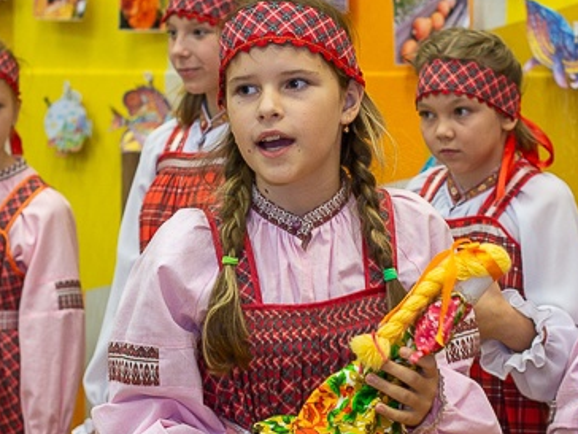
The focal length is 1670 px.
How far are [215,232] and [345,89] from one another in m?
0.30

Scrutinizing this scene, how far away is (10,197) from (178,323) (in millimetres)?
1703

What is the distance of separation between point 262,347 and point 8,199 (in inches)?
69.0

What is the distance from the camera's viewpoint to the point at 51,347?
154 inches

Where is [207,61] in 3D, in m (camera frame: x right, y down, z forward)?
(-0.18, -0.34, 3.66)

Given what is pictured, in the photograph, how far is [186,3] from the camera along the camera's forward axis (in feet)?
12.1

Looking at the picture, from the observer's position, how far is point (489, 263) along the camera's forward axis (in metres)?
2.36

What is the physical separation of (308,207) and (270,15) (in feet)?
0.95

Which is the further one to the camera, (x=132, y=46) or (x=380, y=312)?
(x=132, y=46)

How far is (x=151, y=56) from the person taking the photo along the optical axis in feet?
16.9

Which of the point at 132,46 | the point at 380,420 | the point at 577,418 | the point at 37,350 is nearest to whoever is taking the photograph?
the point at 380,420

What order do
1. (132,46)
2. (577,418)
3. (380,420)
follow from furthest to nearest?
(132,46) → (577,418) → (380,420)

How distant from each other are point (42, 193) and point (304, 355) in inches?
69.1

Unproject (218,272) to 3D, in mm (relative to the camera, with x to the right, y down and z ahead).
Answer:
(-102, 81, 2435)

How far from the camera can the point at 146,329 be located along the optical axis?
2.40m

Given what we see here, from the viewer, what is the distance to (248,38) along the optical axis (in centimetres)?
247

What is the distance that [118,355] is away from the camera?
7.93ft

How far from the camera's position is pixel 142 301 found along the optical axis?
2.41 metres

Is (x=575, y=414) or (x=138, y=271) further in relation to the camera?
(x=575, y=414)

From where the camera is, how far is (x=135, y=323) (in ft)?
7.89

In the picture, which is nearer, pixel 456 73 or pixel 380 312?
pixel 380 312

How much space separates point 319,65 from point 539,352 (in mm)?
1101

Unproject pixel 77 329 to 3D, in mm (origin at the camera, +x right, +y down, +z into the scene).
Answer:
(-493, 264, 3936)
